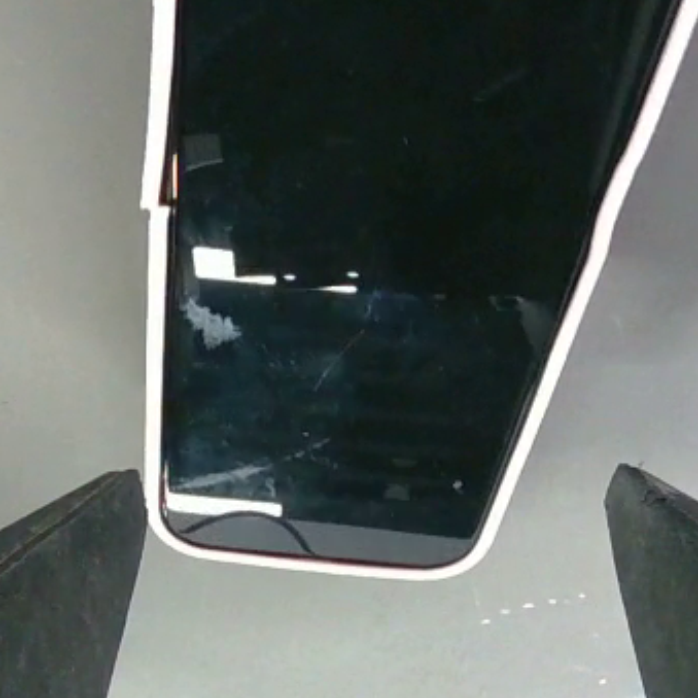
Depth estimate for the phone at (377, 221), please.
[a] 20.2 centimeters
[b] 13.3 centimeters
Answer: b
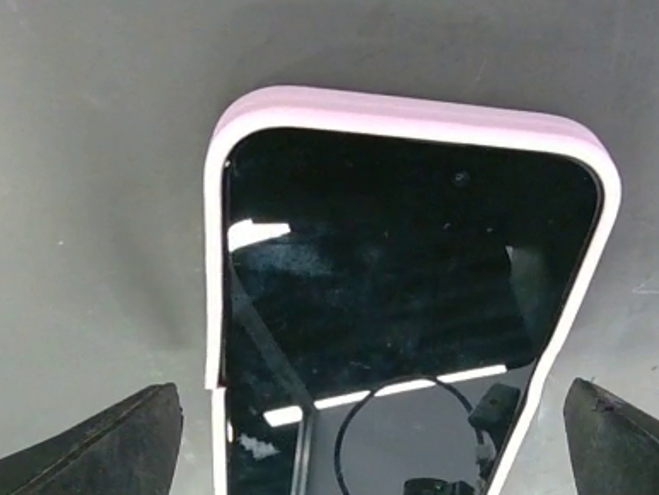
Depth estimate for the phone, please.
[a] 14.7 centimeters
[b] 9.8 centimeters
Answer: a
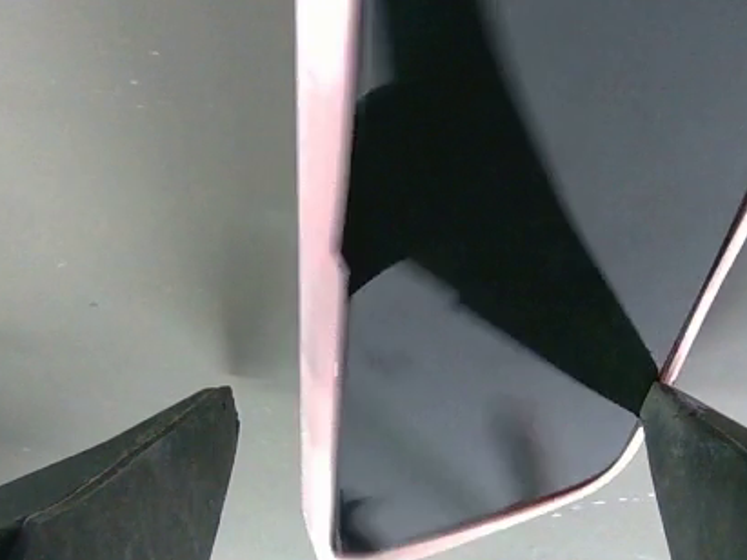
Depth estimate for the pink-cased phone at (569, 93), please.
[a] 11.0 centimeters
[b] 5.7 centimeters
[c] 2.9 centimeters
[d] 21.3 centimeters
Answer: a
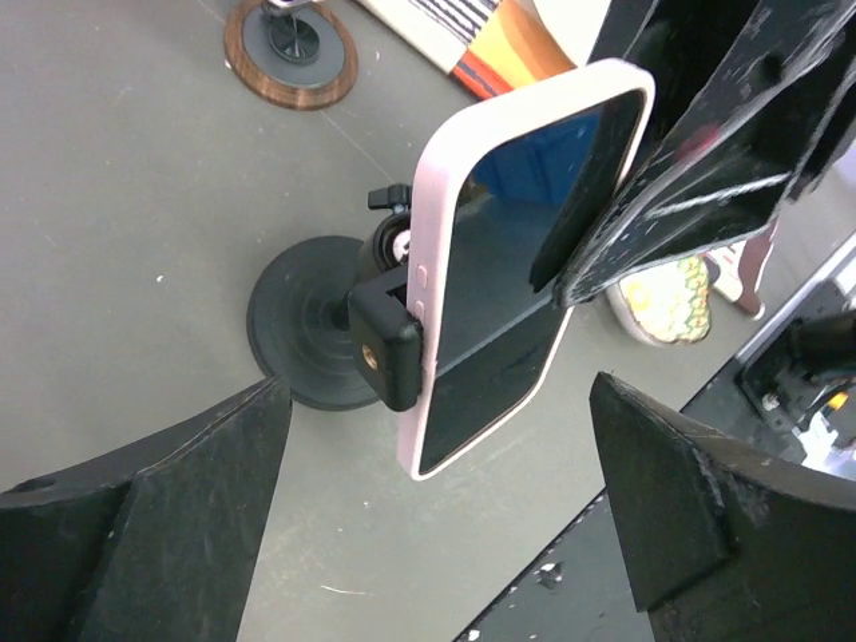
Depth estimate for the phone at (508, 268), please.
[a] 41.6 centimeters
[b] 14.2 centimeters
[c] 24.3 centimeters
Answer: b
